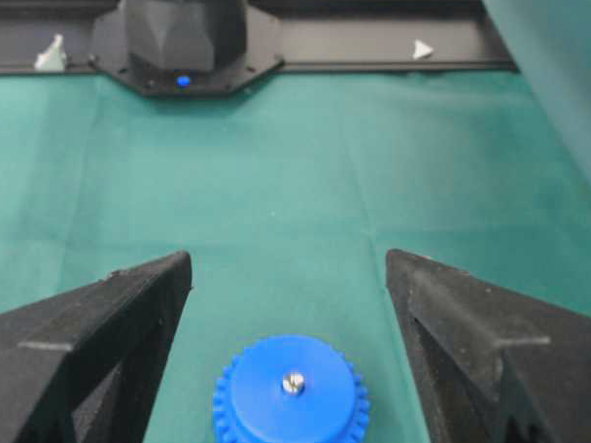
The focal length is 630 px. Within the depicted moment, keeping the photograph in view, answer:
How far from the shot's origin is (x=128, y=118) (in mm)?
553

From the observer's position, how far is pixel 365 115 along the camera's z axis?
574 millimetres

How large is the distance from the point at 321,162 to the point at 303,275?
119 millimetres

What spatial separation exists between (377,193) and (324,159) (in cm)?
5.6

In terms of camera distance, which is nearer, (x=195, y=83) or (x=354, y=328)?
(x=354, y=328)

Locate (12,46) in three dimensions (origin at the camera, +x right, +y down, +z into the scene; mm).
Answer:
(-275, -171, 616)

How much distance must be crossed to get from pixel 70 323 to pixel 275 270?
1.176ft

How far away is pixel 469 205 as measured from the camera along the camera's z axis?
1.656 ft

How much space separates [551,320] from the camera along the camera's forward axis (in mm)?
94

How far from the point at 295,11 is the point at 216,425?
0.480 metres

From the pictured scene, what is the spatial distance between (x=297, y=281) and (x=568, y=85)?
11.03 inches

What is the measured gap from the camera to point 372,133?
0.557 metres

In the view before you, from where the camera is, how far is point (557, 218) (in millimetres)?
501

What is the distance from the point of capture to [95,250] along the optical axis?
0.451m

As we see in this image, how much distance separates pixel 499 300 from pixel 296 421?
251 mm

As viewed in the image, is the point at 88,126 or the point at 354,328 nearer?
the point at 354,328

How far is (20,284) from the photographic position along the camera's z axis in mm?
428

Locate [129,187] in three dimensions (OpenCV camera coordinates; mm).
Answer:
(-129, -26, 494)

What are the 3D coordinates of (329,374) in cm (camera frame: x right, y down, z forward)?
(1.9, 8.6, 35.5)

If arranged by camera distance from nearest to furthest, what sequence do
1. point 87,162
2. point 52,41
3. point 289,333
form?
point 289,333 → point 87,162 → point 52,41

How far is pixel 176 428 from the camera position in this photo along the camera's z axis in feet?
1.201

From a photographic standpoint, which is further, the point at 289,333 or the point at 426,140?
the point at 426,140

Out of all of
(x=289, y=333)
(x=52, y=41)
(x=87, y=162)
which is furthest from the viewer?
(x=52, y=41)
